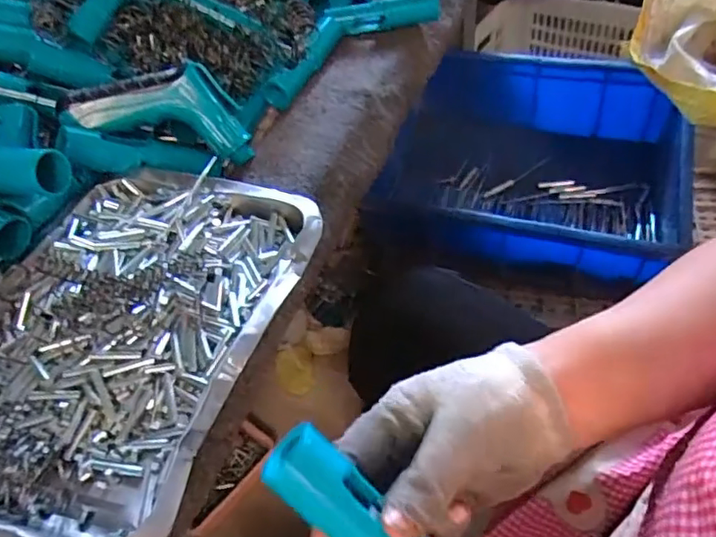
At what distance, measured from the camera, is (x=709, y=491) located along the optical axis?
0.779ft

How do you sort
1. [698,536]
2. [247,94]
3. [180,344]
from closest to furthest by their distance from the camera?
[698,536]
[180,344]
[247,94]

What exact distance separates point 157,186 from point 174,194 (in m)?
0.023

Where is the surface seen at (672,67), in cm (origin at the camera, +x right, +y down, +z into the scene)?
(33.5, -21.3, 61.3)

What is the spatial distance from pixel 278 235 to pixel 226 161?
126 mm

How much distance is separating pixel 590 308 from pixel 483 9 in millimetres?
842

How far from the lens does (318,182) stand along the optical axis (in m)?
0.471

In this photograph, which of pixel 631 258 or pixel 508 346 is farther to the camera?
pixel 631 258

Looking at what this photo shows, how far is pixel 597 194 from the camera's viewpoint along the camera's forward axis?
84.0 centimetres

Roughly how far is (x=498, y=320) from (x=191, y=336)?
32.7 cm

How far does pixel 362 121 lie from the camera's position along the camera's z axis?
520 mm

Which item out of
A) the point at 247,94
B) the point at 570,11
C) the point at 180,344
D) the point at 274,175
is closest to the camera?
the point at 180,344

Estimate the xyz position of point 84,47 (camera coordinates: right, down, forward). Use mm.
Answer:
(-223, -180, 481)

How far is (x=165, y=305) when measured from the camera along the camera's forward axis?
348mm

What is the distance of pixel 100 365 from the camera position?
33.6cm

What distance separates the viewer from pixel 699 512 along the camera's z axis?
24.2 centimetres

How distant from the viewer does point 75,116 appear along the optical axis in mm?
437

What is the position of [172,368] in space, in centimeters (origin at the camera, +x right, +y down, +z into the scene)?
(-10.4, 5.6, 33.5)

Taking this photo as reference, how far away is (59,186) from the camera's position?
0.390m

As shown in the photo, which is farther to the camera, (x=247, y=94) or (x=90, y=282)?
(x=247, y=94)

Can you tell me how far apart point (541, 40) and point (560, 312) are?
3.009ft

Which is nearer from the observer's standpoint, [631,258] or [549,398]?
[549,398]

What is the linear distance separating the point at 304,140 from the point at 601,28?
1105 mm
